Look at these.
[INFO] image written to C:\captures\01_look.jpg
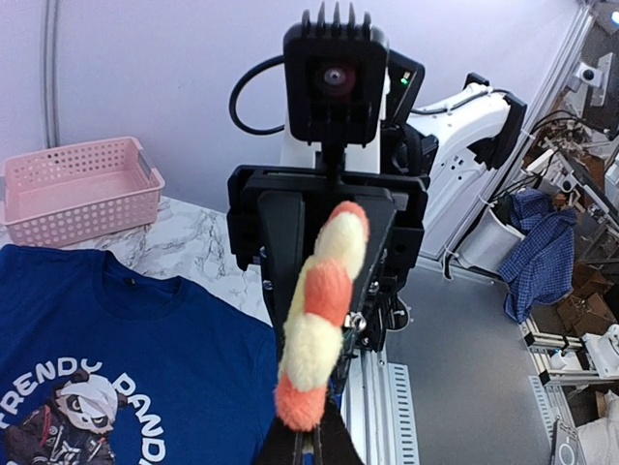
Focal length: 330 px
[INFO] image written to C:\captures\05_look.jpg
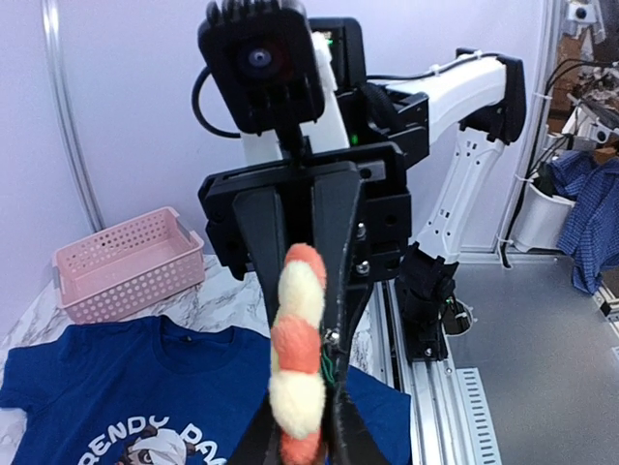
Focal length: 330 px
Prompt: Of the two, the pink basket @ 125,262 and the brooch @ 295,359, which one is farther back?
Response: Of the pink basket @ 125,262 and the brooch @ 295,359, the one with the larger depth is the pink basket.

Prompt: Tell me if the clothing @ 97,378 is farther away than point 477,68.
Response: Yes

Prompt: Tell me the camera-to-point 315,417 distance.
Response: The camera is separated from point 315,417 by 6.0 cm.

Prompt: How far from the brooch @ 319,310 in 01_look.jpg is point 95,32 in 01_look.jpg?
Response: A string stretched from point 95,32 in 01_look.jpg to the brooch @ 319,310 in 01_look.jpg would measure 74.5 cm.

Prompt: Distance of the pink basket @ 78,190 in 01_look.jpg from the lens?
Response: Along the camera's viewing axis, the pink basket @ 78,190 in 01_look.jpg is 55.8 cm out.

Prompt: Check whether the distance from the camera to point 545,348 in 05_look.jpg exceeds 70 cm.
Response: No

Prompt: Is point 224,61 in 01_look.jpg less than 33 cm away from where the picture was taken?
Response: No

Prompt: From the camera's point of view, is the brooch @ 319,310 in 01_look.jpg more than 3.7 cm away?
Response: Yes

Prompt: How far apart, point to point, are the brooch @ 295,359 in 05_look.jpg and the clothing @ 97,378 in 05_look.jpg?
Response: Between the brooch @ 295,359 in 05_look.jpg and the clothing @ 97,378 in 05_look.jpg, the distance is 51.7 cm.

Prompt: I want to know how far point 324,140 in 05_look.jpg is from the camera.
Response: The camera sees point 324,140 in 05_look.jpg at a depth of 15.3 cm.

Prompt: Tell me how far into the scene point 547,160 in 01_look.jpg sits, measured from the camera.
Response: The camera sees point 547,160 in 01_look.jpg at a depth of 66.1 cm.

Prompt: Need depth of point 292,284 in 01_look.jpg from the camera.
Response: Point 292,284 in 01_look.jpg appears at a camera distance of 12.0 cm.

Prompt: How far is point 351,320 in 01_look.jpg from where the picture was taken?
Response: The depth of point 351,320 in 01_look.jpg is 11.0 cm.

